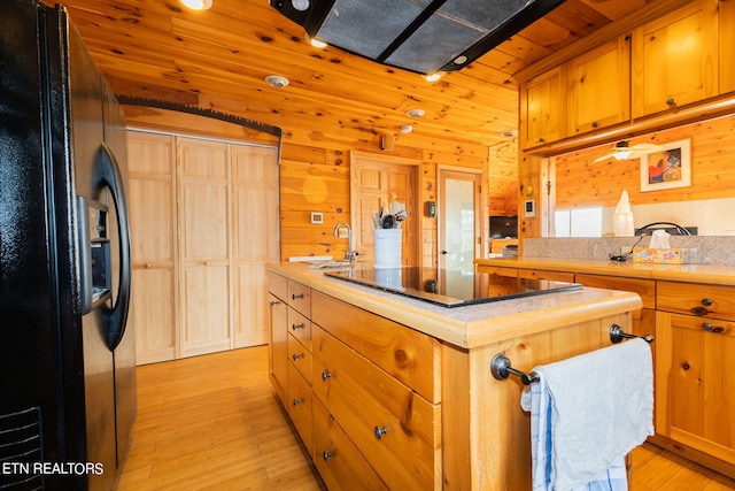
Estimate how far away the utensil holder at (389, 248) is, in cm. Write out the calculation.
Edge pixels: (387, 228), (387, 268)
True size: about 20.1 cm
Size in pixels = 268 - 228 = 40 px
Focal length: about 320 px
Distance from the camera = focal length * true size / size in pixels = 320 * 20.1 / 40 = 160.8 cm
